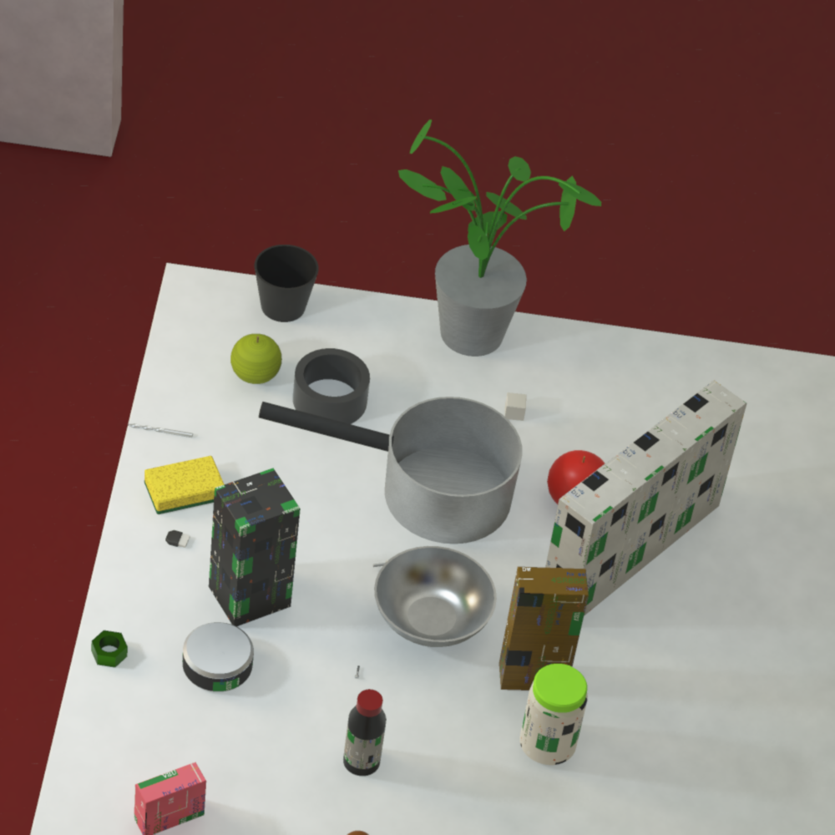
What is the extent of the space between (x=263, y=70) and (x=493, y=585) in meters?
2.02

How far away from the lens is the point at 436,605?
3362 millimetres

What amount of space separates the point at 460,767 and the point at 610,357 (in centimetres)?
72.6

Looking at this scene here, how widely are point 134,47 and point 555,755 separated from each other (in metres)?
2.33

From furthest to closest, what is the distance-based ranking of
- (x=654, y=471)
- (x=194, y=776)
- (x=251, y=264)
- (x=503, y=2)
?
(x=503, y=2)
(x=251, y=264)
(x=654, y=471)
(x=194, y=776)

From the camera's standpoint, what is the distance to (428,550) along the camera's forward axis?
3368 millimetres

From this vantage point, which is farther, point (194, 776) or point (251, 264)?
point (251, 264)

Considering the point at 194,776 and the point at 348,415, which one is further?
the point at 348,415

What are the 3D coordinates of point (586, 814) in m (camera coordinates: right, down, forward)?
(0.198, 0.466, 3.176)

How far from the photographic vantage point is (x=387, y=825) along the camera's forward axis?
3139 mm

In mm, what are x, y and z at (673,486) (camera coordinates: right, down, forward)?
(317, 85, 3352)

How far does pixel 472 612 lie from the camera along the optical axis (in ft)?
10.99

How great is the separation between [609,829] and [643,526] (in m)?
0.40

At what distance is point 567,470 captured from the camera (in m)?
3.45

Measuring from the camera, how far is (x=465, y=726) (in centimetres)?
324.5

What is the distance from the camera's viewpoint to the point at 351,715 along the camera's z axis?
10.257 ft

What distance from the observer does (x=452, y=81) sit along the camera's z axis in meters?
5.15
